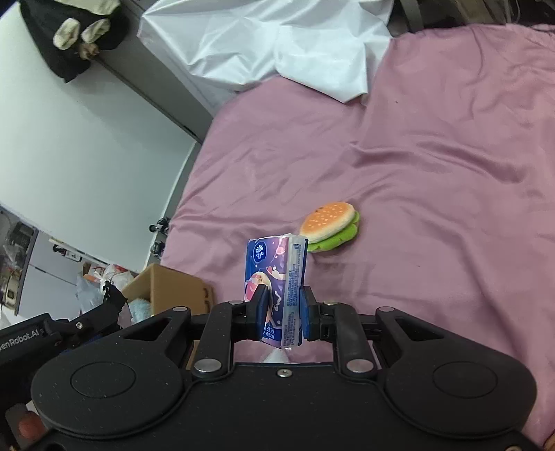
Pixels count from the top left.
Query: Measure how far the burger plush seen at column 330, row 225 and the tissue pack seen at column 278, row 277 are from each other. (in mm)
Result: 105
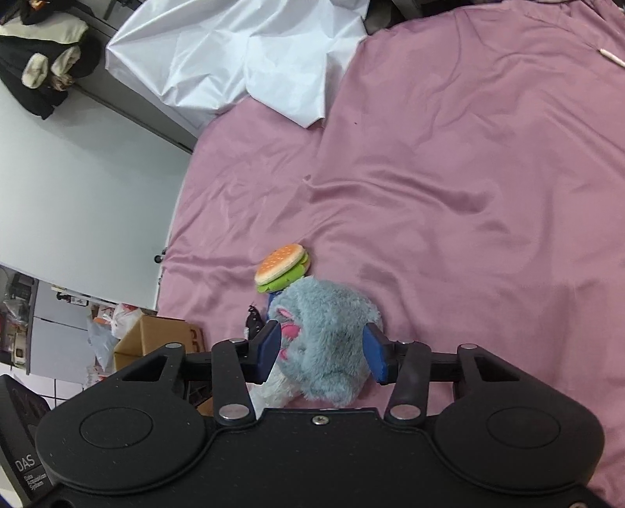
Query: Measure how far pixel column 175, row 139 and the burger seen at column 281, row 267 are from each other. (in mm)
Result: 1519
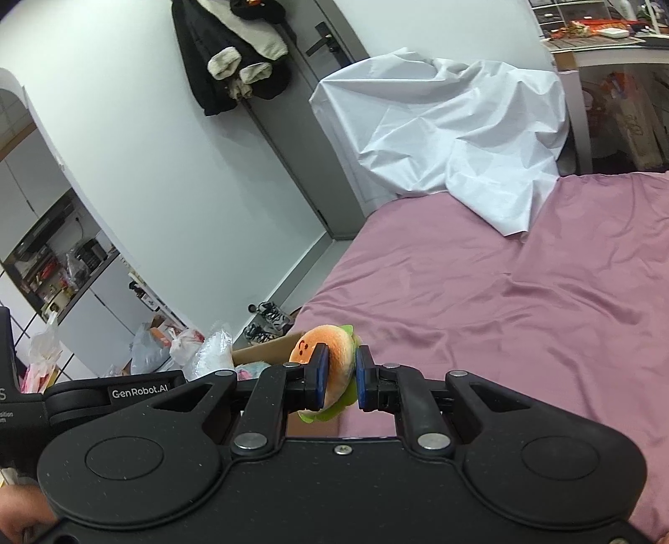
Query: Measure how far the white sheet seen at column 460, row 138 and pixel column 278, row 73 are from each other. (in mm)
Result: 872
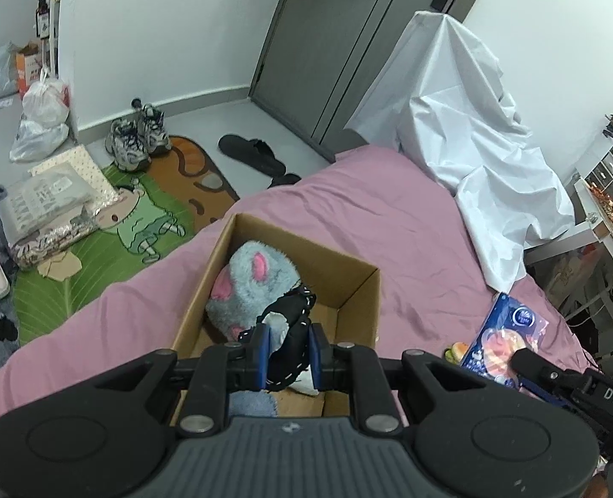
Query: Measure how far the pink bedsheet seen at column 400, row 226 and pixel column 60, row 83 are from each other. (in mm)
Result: 1189
